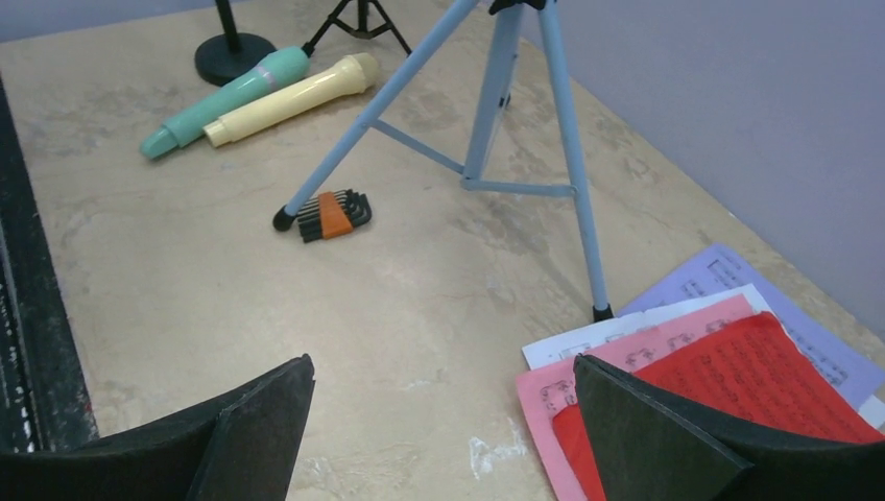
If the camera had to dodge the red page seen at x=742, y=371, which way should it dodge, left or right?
left
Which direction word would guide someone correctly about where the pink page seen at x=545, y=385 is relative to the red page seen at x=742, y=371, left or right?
left
